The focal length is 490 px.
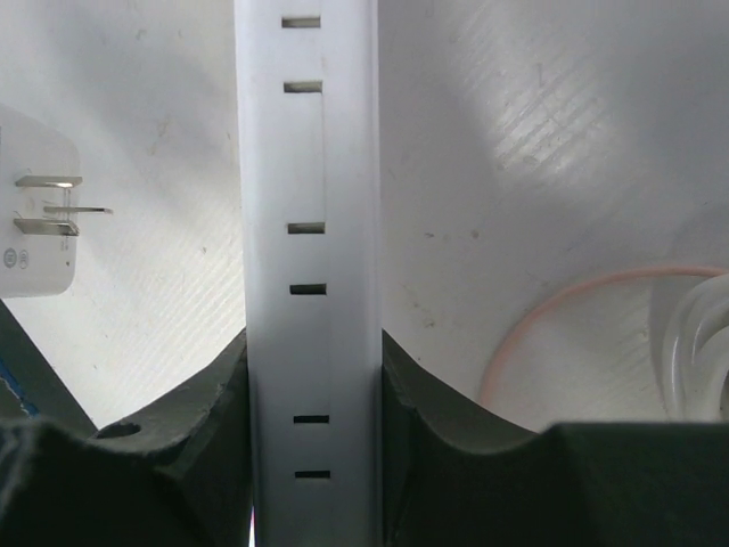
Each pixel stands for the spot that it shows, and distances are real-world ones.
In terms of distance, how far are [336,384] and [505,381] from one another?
11.7 cm

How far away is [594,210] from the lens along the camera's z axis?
161 millimetres

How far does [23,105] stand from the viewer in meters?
0.259

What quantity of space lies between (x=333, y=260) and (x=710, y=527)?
2.42 inches

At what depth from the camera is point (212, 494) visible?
7.2 centimetres

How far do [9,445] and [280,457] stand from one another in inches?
2.40

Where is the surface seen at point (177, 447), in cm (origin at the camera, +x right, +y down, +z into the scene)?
(-2.4, 2.2, 6.0)

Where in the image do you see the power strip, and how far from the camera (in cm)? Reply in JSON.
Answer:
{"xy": [311, 171], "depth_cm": 8.2}

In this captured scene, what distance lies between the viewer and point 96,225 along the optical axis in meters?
0.259

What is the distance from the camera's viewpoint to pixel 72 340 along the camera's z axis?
29.6cm

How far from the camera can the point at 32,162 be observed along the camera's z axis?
0.136 meters

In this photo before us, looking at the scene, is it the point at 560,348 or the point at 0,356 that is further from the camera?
the point at 0,356

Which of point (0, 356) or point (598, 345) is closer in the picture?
point (598, 345)

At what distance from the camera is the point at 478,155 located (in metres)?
0.171

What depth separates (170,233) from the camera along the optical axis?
0.778 feet

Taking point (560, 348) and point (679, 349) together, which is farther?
point (560, 348)

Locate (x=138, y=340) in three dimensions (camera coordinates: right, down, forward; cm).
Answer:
(-12.8, 3.8, 26.8)

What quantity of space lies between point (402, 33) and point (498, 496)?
16.0 centimetres
